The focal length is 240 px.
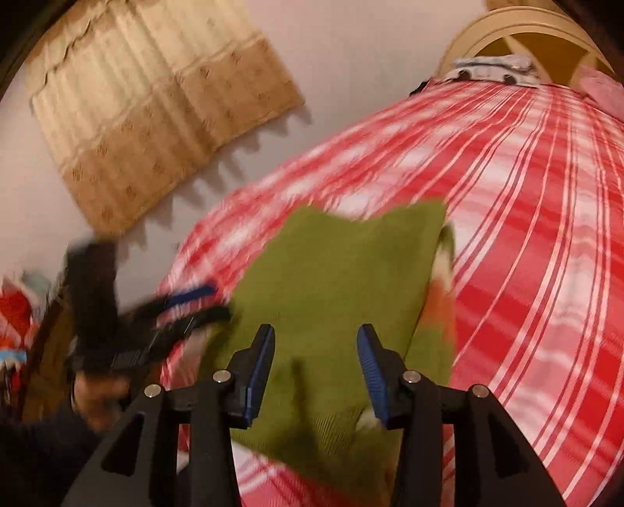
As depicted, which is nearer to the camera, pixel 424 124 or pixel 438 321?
pixel 438 321

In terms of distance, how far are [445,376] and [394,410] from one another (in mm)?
58

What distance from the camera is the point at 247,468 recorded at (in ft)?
0.383

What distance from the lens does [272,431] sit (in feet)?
0.411

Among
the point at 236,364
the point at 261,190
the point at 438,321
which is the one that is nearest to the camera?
the point at 236,364

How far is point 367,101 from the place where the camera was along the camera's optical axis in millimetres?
1230

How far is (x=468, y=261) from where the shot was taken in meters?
0.139

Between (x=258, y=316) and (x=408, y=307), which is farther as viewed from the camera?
(x=258, y=316)

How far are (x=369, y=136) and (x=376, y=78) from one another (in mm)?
1330

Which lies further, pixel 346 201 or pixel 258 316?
pixel 346 201

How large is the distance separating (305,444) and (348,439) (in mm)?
26

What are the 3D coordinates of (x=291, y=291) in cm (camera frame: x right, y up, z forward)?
(-2.4, -1.5, 19.7)

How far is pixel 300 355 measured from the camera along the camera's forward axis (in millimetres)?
155

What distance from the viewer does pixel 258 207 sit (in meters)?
0.376

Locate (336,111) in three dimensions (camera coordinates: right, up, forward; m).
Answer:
(0.101, 0.957, 1.188)

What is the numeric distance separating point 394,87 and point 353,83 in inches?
14.01

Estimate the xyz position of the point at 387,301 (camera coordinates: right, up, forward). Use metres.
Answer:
(0.043, -0.018, 0.150)

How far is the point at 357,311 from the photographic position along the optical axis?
0.514 ft

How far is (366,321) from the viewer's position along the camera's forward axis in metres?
0.149

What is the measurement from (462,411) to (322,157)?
0.420 metres

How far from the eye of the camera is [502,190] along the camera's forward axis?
155 mm

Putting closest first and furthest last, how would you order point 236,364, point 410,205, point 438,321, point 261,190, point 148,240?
point 236,364
point 438,321
point 410,205
point 261,190
point 148,240

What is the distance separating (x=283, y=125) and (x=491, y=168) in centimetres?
121.2
